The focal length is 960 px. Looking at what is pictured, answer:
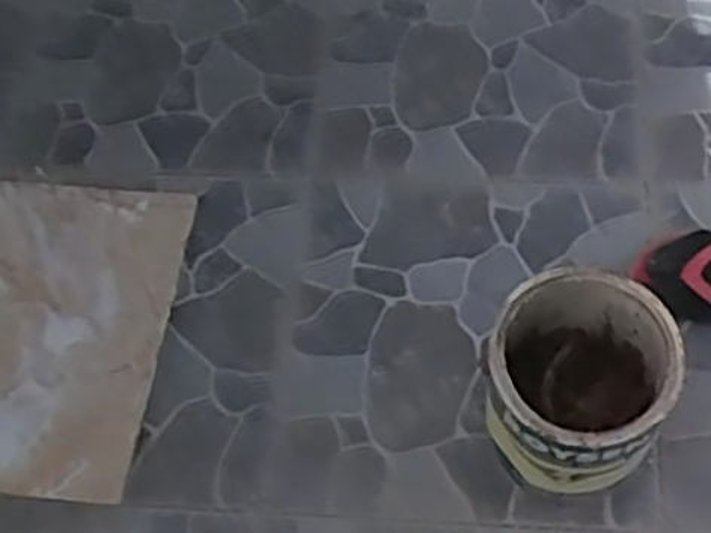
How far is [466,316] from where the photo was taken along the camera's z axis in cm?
100.0

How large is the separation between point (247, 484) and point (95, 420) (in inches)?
6.74

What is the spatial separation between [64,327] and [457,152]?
1.539 ft

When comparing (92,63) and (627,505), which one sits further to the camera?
(92,63)

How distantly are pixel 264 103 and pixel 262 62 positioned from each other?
0.181 feet

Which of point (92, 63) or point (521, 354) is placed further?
point (92, 63)

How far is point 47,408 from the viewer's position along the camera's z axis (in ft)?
3.27

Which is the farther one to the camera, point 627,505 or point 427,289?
point 427,289

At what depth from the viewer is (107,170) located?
112.0cm

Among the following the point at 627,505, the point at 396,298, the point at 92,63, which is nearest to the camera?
the point at 627,505

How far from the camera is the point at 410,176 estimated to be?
42.54 inches

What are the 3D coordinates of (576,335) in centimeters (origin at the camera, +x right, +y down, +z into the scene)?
(21.3, 6.6, 91.4)

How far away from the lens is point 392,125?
1100 millimetres

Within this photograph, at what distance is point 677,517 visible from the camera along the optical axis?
88.4cm

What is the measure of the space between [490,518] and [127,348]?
0.41m

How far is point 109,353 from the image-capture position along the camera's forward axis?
1.01 meters

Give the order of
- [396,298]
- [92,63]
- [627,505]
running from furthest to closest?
[92,63], [396,298], [627,505]

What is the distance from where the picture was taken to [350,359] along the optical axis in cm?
99.4

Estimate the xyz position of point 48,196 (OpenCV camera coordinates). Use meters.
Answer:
(-0.342, -0.078, 1.085)

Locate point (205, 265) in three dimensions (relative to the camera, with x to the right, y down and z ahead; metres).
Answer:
(-0.163, -0.001, 1.051)

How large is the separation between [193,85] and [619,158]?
0.50 meters

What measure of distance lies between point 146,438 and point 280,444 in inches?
5.29

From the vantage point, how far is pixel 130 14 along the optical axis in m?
1.18
